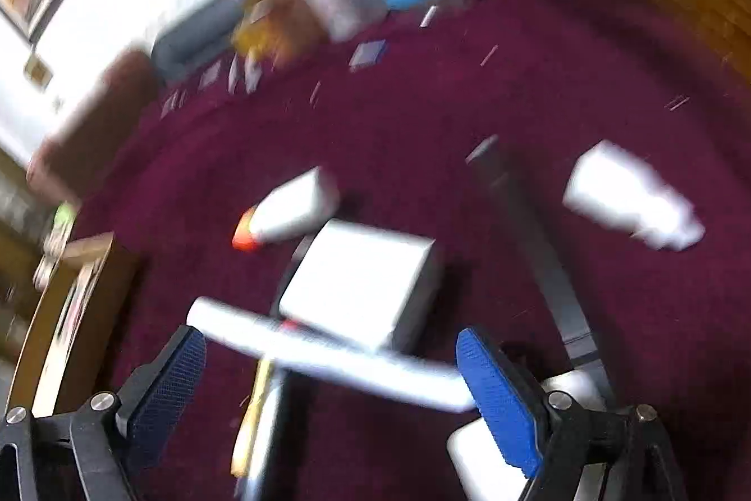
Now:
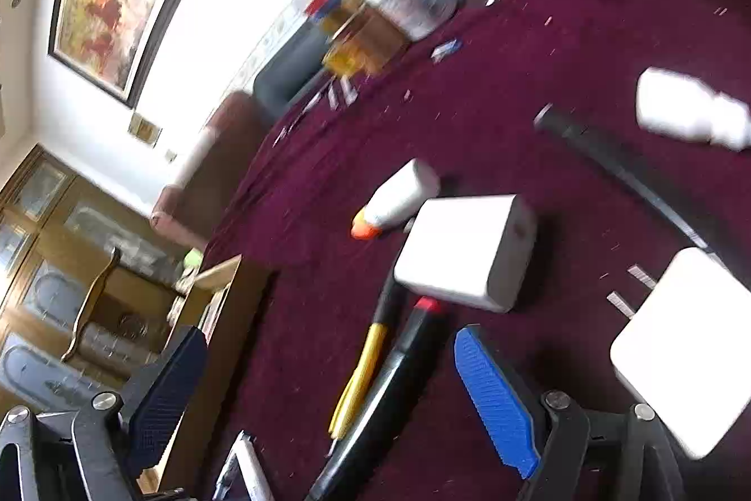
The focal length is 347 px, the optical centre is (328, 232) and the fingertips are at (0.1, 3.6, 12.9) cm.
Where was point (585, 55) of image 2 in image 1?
[521, 102]
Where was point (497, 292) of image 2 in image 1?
[395, 342]
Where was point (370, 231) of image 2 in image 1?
[255, 241]
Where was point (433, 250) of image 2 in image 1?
[329, 285]
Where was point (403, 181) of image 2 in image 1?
[301, 195]
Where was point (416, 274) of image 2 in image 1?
[308, 308]
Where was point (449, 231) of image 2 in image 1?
[350, 267]
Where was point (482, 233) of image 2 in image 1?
[388, 279]
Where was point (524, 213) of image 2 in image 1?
[433, 264]
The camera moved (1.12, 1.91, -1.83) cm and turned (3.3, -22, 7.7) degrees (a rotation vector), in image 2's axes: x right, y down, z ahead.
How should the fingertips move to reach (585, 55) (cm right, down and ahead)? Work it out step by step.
Same point in image 1: (521, 102)
Lens distortion: too large to triangulate
Depth by eye ≈ 15.2 cm
Right of the camera ≈ 16.3 cm
Down from the camera ≈ -11.2 cm
Offset = (right, down, depth) - fingertips = (16.3, -11.2, 15.2) - (0.1, 3.6, 12.9) = (16.2, -14.8, 2.3) cm
Is that point where the fingertips would close? no
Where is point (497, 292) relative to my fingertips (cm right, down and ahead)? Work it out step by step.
Same point in image 1: (395, 342)
Lens distortion: too large to triangulate
Depth by eye ≈ 12.7 cm
Right of the camera ≈ 6.8 cm
Down from the camera ≈ 2.4 cm
Offset = (right, down, depth) - fingertips = (6.8, 2.4, 12.7) - (0.1, 3.6, 12.9) = (6.7, -1.2, -0.2) cm
Is that point where the fingertips would close? no
